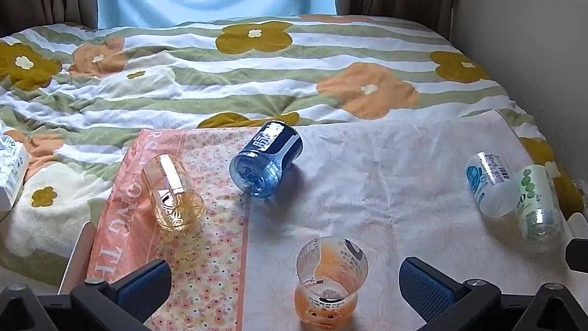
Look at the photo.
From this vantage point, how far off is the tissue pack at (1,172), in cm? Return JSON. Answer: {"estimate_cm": 59.1}
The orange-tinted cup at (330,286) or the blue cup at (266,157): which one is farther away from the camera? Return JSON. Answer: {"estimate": "blue cup"}
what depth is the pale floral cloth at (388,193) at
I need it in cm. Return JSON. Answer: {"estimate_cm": 44.7}
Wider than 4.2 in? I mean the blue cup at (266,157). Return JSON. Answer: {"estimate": false}
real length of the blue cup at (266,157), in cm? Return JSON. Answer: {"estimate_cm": 10.1}
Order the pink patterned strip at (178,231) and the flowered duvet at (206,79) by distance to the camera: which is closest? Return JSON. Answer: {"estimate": "pink patterned strip"}
